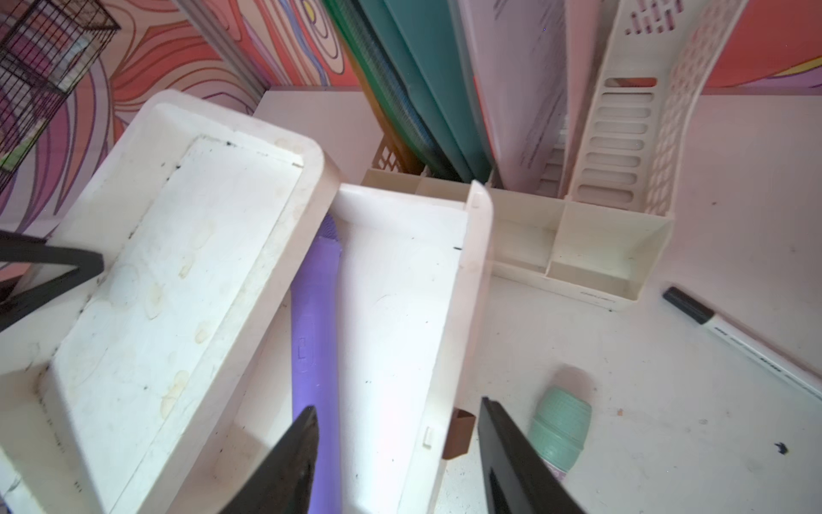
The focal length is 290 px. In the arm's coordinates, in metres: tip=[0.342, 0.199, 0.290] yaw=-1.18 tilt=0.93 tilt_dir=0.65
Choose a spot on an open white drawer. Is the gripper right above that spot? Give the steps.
Open white drawer: pixel (472, 275)
Where the gripper would land: (436, 412)
Gap right in the picture ≈ 0.024 m
Gap up in the picture ≈ 0.065 m
Picture right, in the arm's axes = (cos(yaw), sin(yaw)) = (cos(-1.18), sin(-1.18)) = (0.381, -0.925)
Picture up, in the arm's axes = (-sin(yaw), cos(yaw)) = (0.925, 0.381)
Move = gap right * picture right + gap up * picture up = 0.024 * (0.381, -0.925) + 0.065 * (0.925, 0.381) = (0.069, 0.003) m
Goal = tip + move = (0.342, 0.199) + (0.069, 0.003) = (0.411, 0.202) m
Distance to move = sqrt(0.069^2 + 0.003^2) = 0.069 m
Lined up (within 0.02 m)? 0.069 >= 0.02, so no
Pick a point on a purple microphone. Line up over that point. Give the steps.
Purple microphone: pixel (313, 320)
Where the gripper would land: (436, 412)
Gap right in the picture ≈ -0.096 m
Gap up in the picture ≈ 0.055 m
Picture right, in the arm's axes = (cos(yaw), sin(yaw)) = (cos(-1.18), sin(-1.18)) = (0.381, -0.925)
Picture up, in the arm's axes = (-sin(yaw), cos(yaw)) = (0.925, 0.381)
Move = gap right * picture right + gap up * picture up = -0.096 * (0.381, -0.925) + 0.055 * (0.925, 0.381) = (0.014, 0.110) m
Goal = tip + move = (0.342, 0.199) + (0.014, 0.110) = (0.356, 0.309) m
Distance to move = sqrt(0.014^2 + 0.110^2) = 0.111 m
Lined up already (within 0.02 m)? 0.111 >= 0.02, so no
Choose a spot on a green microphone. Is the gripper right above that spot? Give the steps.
Green microphone: pixel (559, 427)
Where the gripper would land: (436, 412)
Gap right in the picture ≈ 0.080 m
Gap up in the picture ≈ -0.017 m
Picture right, in the arm's axes = (cos(yaw), sin(yaw)) = (cos(-1.18), sin(-1.18)) = (0.381, -0.925)
Picture up, in the arm's axes = (-sin(yaw), cos(yaw)) = (0.925, 0.381)
Move = gap right * picture right + gap up * picture up = 0.080 * (0.381, -0.925) + (-0.017) * (0.925, 0.381) = (0.015, -0.080) m
Goal = tip + move = (0.342, 0.199) + (0.015, -0.080) = (0.357, 0.119) m
Distance to move = sqrt(0.015^2 + (-0.080)^2) = 0.081 m
Lined up (within 0.02 m)? 0.081 >= 0.02, so no
